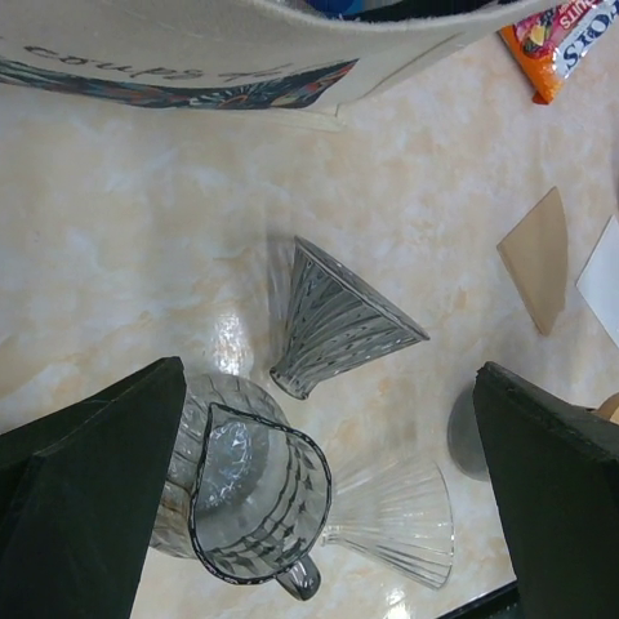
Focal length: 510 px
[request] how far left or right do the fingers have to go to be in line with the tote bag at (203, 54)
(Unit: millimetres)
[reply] 32 millimetres left or so.
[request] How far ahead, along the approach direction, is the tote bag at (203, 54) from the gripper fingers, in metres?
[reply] The tote bag at (203, 54) is 0.049 metres ahead.
